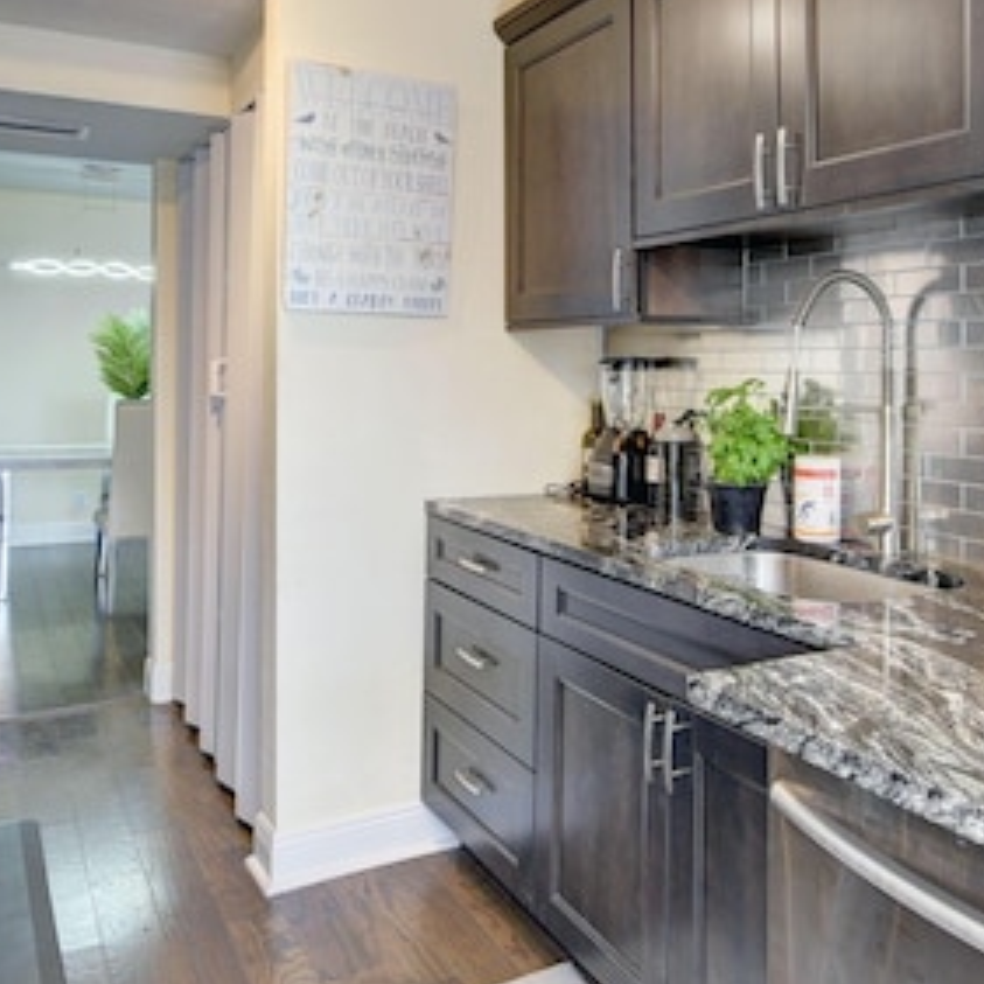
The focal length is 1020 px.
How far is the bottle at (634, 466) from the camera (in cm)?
269.9
